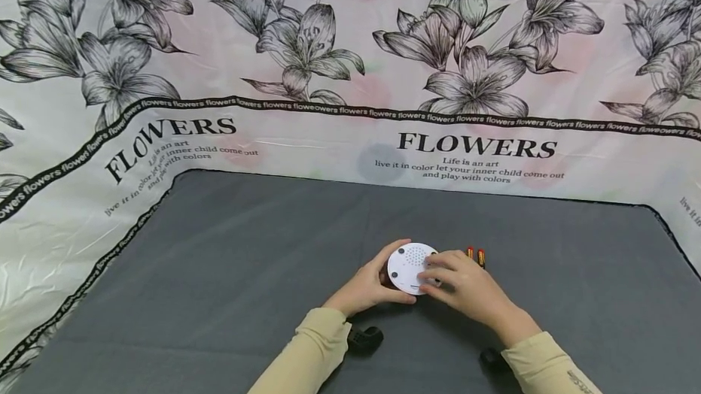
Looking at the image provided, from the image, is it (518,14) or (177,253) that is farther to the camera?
(177,253)

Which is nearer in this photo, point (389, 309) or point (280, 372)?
point (280, 372)

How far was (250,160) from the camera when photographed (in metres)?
0.80

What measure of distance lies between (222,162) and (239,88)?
21.5 centimetres

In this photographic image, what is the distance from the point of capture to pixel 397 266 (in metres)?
0.56

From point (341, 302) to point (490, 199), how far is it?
0.45m

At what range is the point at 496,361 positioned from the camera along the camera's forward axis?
0.47 metres

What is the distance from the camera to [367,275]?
53.8cm

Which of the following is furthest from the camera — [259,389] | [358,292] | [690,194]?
[690,194]

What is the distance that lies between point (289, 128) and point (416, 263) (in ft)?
1.26

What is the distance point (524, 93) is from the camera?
0.62 metres

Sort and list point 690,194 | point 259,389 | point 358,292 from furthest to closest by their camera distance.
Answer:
point 690,194 > point 358,292 > point 259,389

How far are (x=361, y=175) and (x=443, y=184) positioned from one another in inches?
7.01

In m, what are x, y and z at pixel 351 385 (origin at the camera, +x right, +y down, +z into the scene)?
(0.002, 0.274, 0.476)

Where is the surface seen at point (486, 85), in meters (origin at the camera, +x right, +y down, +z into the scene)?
(0.234, -0.212, 0.611)

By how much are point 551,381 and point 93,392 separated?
1.820 ft

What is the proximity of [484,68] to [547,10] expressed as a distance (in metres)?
0.12

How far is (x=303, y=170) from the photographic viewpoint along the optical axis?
0.80 m

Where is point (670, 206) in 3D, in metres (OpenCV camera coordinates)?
(0.642, 0.022, 0.682)

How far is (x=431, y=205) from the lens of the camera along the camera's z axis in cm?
77.4

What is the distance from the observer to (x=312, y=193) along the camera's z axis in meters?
0.81

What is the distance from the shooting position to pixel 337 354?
0.47 m

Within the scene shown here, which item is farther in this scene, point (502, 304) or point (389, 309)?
point (389, 309)
